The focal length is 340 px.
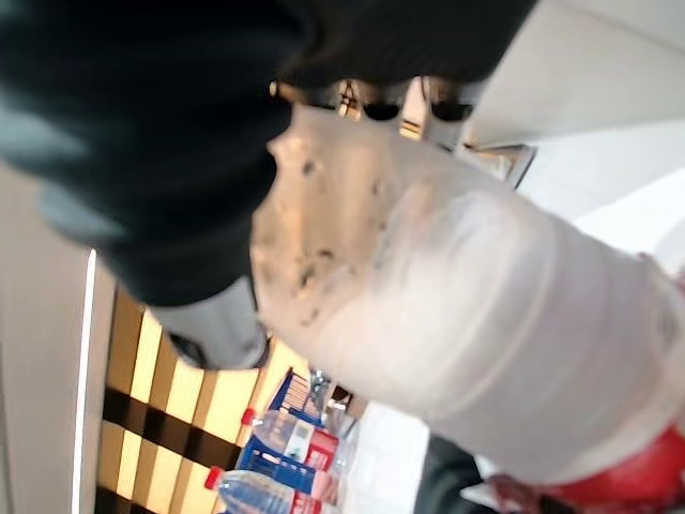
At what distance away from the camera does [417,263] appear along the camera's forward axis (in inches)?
3.27

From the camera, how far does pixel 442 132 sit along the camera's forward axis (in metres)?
0.121

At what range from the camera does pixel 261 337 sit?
8.7cm

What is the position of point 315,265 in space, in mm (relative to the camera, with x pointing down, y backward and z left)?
(-2, -88, 3)

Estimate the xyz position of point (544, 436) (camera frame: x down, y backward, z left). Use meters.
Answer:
(0.044, -0.091, -0.059)

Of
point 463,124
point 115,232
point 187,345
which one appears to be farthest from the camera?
point 463,124

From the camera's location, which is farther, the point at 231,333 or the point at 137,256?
the point at 231,333

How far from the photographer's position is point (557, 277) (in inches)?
3.51

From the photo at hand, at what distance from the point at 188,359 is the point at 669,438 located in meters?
0.129

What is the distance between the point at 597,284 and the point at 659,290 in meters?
0.014

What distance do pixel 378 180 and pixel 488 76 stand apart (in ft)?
0.132

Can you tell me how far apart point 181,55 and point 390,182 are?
0.176ft

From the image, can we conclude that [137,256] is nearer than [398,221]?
Yes

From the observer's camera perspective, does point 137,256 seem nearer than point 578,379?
Yes

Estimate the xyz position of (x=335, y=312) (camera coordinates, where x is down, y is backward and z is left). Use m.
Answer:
(0.010, -0.091, -0.002)

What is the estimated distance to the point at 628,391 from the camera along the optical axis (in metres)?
0.086

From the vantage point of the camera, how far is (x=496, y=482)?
0.442 ft

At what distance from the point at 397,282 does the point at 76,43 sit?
2.80 inches

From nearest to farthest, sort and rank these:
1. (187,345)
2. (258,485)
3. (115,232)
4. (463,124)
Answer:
(115,232), (187,345), (463,124), (258,485)

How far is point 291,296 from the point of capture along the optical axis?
0.297 ft

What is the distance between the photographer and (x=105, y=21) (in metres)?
0.037

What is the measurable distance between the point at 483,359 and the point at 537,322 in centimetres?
1.5

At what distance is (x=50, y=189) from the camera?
0.172 ft
